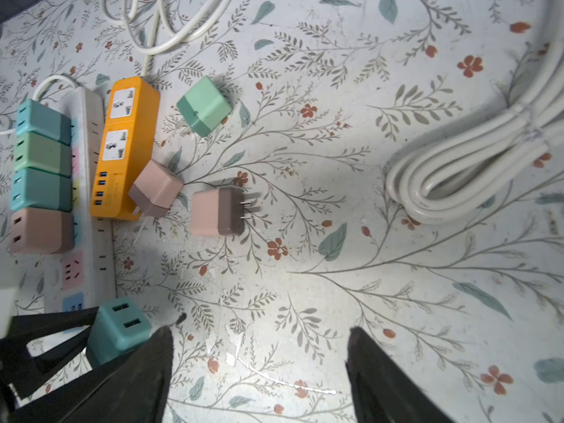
- Would shifting the mint green plug a little to the right in the picture bring it closer to the white power strip there?
- no
- Would it be a mistake to describe the white power strip as being to the left of the mint green plug in this photo?
- no
